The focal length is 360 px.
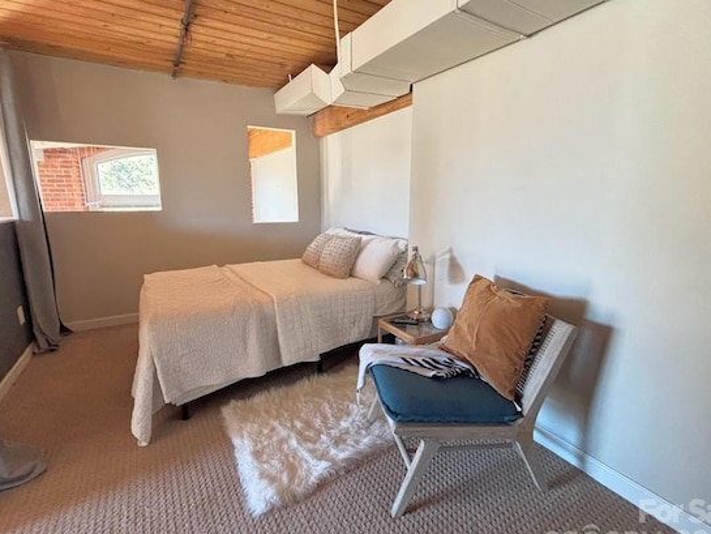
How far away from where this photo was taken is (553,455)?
73.1 inches

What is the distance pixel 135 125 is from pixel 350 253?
8.11ft

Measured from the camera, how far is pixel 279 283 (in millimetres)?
2657

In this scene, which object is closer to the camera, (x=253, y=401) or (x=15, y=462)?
(x=15, y=462)

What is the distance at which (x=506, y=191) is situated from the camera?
198cm

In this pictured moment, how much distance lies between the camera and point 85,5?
240 cm

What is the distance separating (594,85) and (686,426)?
4.68ft

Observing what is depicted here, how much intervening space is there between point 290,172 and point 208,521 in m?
4.01

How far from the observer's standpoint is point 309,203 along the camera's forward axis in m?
4.47

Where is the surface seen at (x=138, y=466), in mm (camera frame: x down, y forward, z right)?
(960, 1750, -1041)

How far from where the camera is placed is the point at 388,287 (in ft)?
9.08

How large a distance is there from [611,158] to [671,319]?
27.1 inches

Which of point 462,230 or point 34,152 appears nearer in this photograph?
point 462,230

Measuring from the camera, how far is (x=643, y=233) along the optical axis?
145 centimetres

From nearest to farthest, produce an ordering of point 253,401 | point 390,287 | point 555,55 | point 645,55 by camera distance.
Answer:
point 645,55
point 555,55
point 253,401
point 390,287

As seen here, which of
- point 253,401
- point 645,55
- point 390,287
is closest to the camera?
point 645,55

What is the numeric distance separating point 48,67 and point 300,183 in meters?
2.45

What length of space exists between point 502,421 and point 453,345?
17.3 inches

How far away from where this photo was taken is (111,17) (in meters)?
2.54

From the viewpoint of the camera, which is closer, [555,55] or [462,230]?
[555,55]

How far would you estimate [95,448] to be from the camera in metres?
1.86

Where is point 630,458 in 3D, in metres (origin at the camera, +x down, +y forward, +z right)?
(0.83, 1.57, 1.19)

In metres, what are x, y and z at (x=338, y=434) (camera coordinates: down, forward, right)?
(0.89, 1.94, -0.09)
